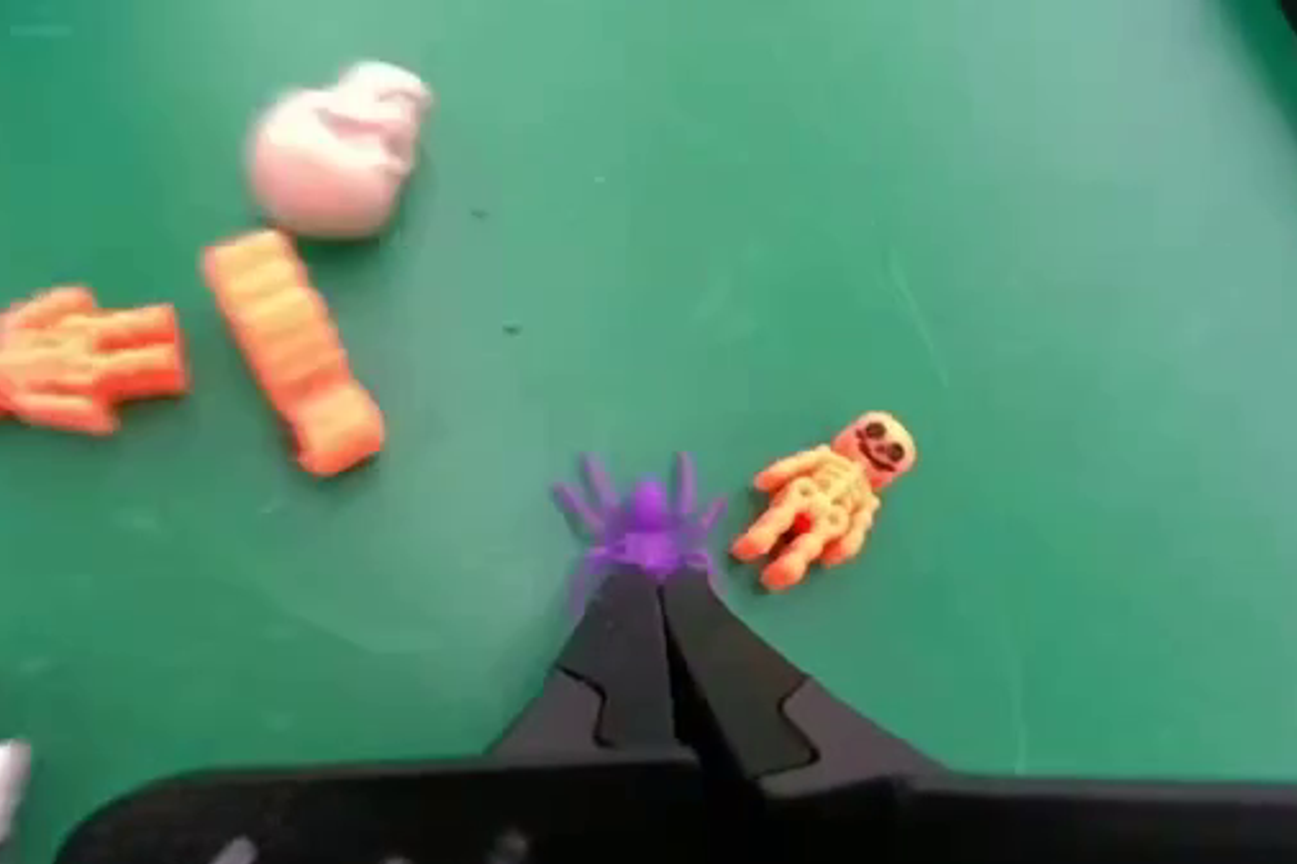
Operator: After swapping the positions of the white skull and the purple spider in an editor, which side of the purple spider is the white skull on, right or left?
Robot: right
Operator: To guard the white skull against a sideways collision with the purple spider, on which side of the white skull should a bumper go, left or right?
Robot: right
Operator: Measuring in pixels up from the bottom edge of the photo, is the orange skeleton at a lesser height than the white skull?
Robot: yes
